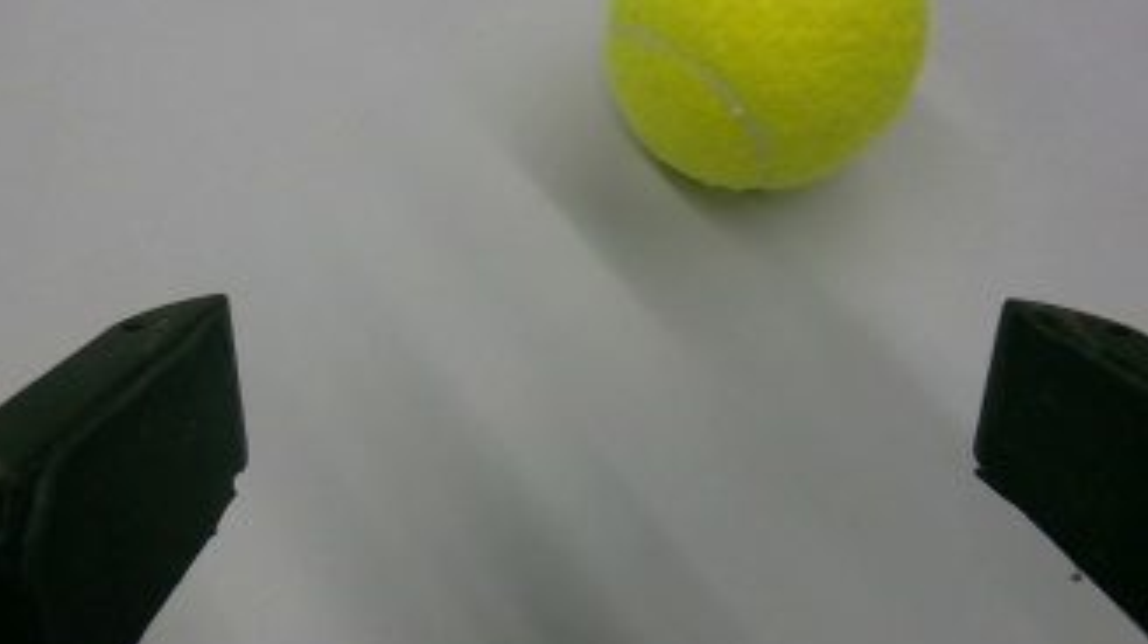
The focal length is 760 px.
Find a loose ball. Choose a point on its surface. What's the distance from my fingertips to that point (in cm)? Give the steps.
Where the fingertips would meet: at (604, 320), depth ~ 11.2 cm
Loose ball: at (764, 22), depth ~ 13.4 cm
Forward = object depth - fingertip depth = 13.4 - 11.2 = 2.2 cm
Right of the fingertips ~ 3.0 cm
Down from the fingertips ~ -5.1 cm
Straight-line distance = sqrt(forward**2 + right**2 + down**2) = sqrt(2.2**2 + 3.0**2 + (-5.1)**2) = 6.3 cm
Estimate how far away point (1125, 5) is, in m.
0.22
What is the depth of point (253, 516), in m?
0.15
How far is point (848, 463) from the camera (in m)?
0.15
